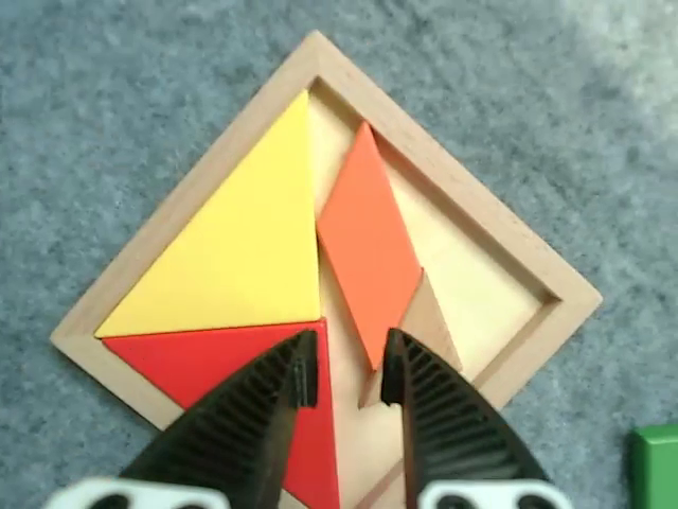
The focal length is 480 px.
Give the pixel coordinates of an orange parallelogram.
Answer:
(367,244)

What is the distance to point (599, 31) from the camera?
5.89 inches

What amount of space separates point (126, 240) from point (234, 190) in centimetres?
4.0

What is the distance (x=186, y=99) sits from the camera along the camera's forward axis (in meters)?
0.15

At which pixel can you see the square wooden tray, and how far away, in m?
[457,170], 0.145 m

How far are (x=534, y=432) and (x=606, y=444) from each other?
0.03 m

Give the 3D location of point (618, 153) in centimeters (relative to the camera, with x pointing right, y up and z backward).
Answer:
(8.5, 3.3, -15.3)

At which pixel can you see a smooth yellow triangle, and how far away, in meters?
(234, 256), 0.143 meters

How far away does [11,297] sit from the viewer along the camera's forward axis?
0.15 m

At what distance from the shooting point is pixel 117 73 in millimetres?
146

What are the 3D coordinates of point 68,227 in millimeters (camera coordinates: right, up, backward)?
(-89, 9, -150)

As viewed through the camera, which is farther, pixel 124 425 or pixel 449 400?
pixel 124 425

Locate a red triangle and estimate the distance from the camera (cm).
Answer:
(180, 360), 14.5 cm

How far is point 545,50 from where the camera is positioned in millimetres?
150

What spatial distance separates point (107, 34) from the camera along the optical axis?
5.70 inches

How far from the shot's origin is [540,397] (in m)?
0.16

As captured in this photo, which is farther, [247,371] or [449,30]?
[449,30]

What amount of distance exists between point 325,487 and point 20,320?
0.364 ft

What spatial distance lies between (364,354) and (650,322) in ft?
0.31

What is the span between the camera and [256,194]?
5.58 inches
